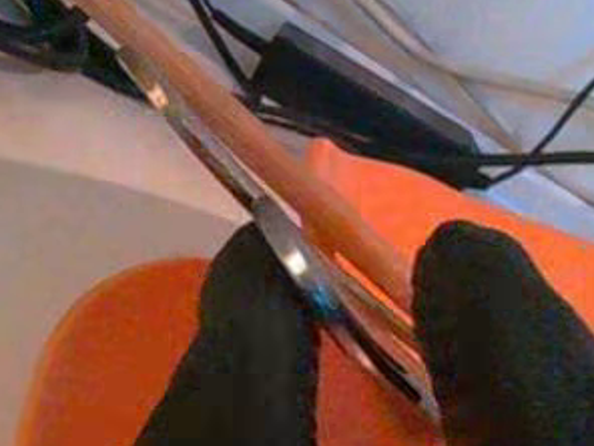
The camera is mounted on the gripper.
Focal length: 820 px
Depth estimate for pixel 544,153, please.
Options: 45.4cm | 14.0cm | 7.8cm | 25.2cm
45.4cm
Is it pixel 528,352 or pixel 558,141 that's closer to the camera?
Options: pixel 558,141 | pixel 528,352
pixel 528,352
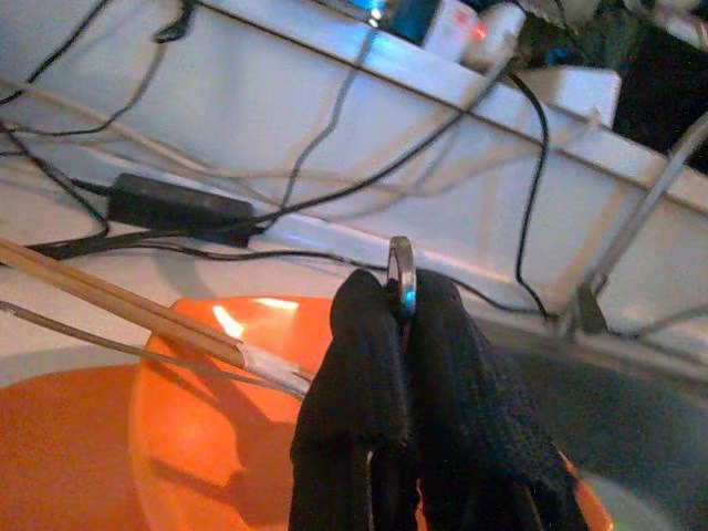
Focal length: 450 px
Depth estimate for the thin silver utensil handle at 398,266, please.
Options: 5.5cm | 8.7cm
8.7cm
